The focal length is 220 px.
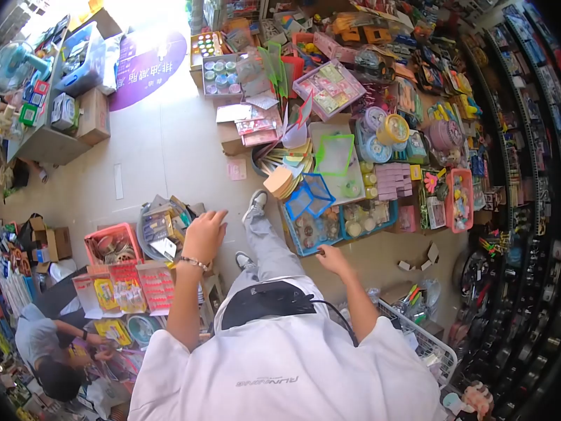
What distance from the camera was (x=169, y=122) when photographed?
50.92 inches

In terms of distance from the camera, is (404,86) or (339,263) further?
(404,86)

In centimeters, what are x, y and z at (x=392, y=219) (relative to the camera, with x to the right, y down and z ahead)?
(77.1, 6.1, 135.0)

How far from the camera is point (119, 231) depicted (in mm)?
1041

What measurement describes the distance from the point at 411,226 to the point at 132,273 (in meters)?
1.75

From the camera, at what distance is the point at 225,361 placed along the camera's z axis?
1.026ft

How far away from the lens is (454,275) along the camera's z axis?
181.3 cm

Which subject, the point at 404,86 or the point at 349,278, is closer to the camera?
the point at 349,278

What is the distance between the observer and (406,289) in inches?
65.53

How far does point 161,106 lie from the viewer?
4.187 feet

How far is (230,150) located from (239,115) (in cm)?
32.9

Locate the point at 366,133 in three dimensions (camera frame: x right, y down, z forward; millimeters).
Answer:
(441, -389, 996)

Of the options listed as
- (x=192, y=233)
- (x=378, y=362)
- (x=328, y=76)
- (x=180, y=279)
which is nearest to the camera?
(x=378, y=362)

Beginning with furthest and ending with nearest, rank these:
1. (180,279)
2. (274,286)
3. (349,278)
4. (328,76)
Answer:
(328,76) > (349,278) > (274,286) > (180,279)

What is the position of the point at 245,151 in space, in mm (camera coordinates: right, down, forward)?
(-236, -398, 1402)

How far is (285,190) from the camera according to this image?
1.05 meters

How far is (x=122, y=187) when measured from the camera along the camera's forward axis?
1276 mm

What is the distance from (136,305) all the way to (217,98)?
119.9cm

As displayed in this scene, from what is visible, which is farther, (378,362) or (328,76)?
(328,76)

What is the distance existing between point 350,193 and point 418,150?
51.7 centimetres

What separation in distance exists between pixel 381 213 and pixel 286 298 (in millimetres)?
1050

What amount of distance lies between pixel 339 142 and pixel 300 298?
0.83 meters

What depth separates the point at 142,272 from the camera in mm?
910
